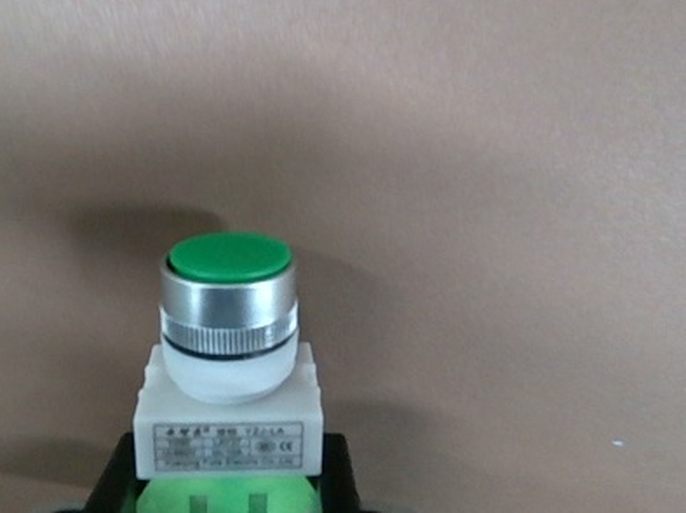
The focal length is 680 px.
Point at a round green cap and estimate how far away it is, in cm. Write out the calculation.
Position in the image: (211, 258)
Edge pixels: (169, 257), (291, 257)
Apparent size = 291 - 169 = 122 px
Physical size ≈ 2.3 cm
Distance = focal length × physical size / apparent size = 680 × 2.3 / 122 = 12.8 cm
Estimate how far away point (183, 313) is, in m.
0.12
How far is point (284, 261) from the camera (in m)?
0.13
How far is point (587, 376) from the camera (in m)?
0.17
